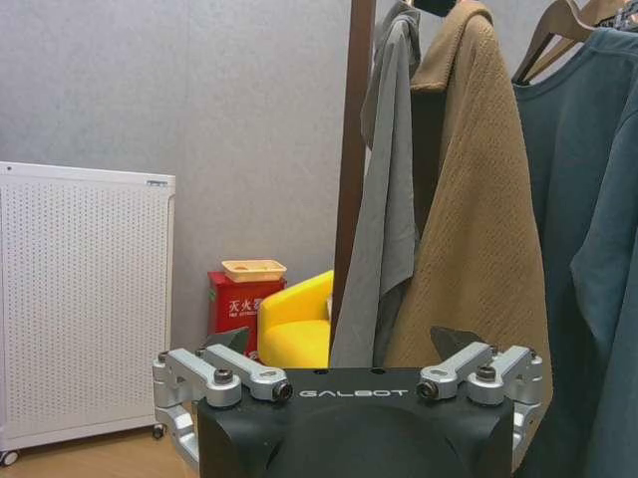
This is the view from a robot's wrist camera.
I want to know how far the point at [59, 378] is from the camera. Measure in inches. 57.1 inches
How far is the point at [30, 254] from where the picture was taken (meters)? 1.346 meters
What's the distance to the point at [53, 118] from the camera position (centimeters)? 161.9 centimeters
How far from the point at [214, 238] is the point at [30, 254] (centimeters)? 80.9 centimeters
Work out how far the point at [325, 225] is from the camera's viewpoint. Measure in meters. 2.289 meters
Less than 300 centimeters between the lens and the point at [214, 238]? yes
